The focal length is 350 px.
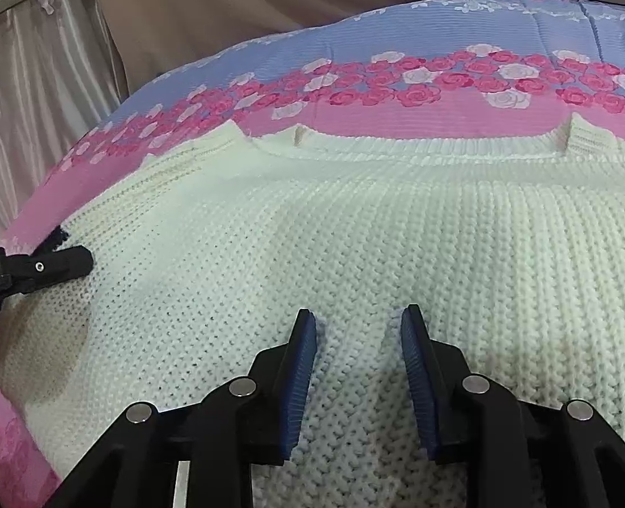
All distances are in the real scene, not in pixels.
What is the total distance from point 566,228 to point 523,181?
0.124ft

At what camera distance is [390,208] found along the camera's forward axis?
143 millimetres

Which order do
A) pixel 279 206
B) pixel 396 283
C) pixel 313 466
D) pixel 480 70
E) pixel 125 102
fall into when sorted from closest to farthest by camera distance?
pixel 313 466, pixel 396 283, pixel 279 206, pixel 480 70, pixel 125 102

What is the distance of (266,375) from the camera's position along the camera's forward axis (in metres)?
0.087

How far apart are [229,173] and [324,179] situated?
0.076m

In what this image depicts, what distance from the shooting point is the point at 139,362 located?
0.136 metres

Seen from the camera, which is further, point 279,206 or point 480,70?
point 480,70

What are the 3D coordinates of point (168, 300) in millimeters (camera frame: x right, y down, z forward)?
(-68, 22, 155)

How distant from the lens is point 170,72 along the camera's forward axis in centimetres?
62.1

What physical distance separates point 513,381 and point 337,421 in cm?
5.3

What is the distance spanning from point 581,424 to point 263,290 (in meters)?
0.119

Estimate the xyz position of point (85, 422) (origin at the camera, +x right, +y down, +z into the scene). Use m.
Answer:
(-0.106, 0.076, 0.123)

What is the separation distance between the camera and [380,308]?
11.8 centimetres

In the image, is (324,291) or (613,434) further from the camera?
(324,291)

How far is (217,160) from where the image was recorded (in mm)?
232

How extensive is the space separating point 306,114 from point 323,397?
0.263m

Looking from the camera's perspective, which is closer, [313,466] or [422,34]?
[313,466]

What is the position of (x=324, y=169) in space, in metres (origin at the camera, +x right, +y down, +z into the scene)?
(0.006, -0.049, 0.200)

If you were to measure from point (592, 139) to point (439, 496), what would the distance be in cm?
19.0

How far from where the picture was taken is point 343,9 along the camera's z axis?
54.3cm

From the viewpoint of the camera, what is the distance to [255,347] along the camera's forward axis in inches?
4.92

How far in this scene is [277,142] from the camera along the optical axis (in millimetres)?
254

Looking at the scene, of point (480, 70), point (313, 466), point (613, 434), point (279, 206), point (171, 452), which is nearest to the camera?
point (613, 434)
